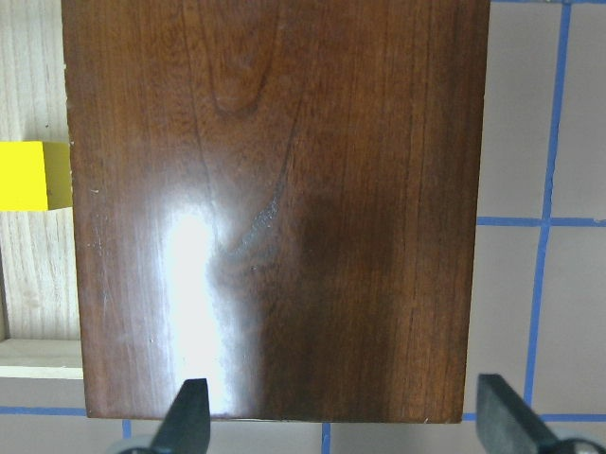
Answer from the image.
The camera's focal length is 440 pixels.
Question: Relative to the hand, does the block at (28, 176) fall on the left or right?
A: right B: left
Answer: B

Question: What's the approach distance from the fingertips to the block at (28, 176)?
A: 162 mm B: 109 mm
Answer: A

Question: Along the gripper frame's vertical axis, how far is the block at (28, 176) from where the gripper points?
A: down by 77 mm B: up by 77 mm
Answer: B

